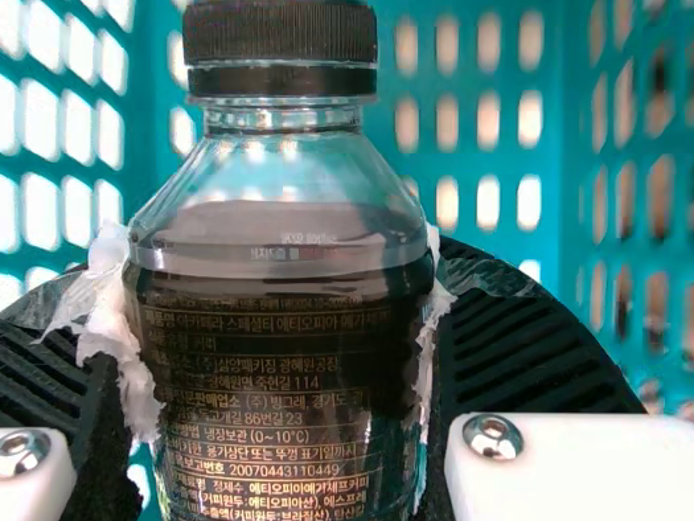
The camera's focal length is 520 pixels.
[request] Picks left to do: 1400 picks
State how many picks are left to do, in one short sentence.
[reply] There are 1400 picks left to do.
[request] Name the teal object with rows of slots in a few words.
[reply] a plastic basket
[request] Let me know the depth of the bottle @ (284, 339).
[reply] 3.4 in.
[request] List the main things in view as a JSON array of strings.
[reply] ["bottle with a black cap", "teal plastic basket", "black ridged gripper fingers", "white gripper parts with screws"]
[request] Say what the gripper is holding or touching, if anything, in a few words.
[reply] a clear bottle of dark liquid
